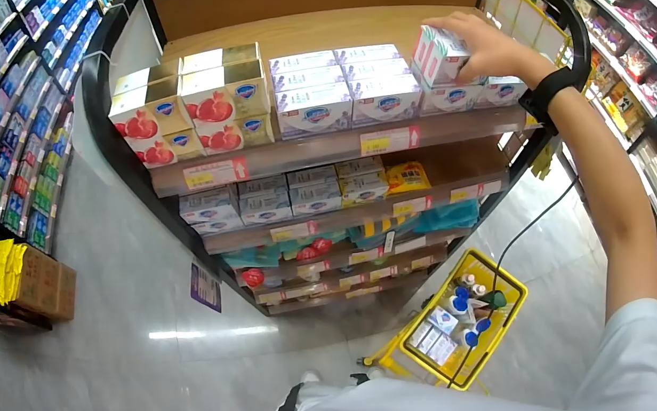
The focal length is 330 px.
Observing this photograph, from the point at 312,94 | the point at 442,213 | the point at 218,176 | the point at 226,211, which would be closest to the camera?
the point at 312,94

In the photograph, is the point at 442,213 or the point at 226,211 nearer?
the point at 226,211

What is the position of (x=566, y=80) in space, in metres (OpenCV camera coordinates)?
(0.264, -0.132, 0.270)

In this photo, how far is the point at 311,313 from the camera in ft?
4.750

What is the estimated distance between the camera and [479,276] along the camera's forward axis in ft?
3.467

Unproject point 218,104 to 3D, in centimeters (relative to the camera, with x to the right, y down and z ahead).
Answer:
(-12.9, -11.7, 35.4)

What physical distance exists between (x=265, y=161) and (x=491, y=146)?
611 millimetres

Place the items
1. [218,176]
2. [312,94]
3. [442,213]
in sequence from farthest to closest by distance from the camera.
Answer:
[442,213]
[218,176]
[312,94]

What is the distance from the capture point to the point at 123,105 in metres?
0.324

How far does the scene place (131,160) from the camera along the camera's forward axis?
38.5 cm

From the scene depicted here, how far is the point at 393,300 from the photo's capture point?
1457 millimetres

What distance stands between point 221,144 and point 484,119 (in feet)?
1.412

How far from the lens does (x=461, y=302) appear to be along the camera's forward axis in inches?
39.06

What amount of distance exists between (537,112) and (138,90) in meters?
0.493

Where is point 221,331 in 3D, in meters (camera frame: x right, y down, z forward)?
(-0.485, 0.586, 1.371)

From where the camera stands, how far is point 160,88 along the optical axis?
1.092 feet

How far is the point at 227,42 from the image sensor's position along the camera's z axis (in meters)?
0.551

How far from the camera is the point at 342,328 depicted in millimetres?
1411

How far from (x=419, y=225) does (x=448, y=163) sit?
210 mm

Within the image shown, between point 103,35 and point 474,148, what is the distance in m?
0.824

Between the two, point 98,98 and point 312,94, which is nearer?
point 98,98

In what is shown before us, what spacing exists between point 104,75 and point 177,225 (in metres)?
0.310
